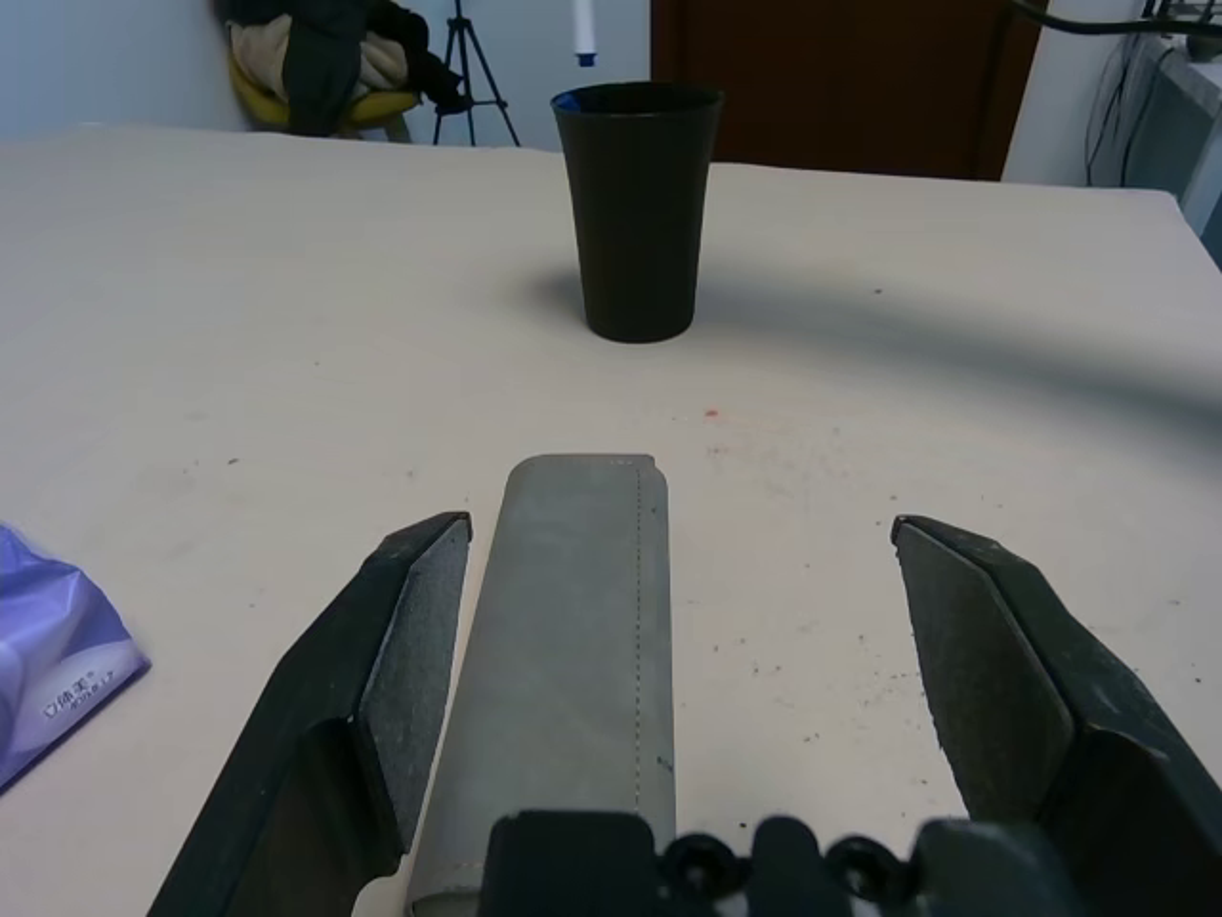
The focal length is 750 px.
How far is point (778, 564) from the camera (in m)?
0.257
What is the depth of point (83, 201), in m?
0.653
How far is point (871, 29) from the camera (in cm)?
169.6
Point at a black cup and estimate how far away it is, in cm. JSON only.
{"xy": [634, 138], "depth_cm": 32.6}
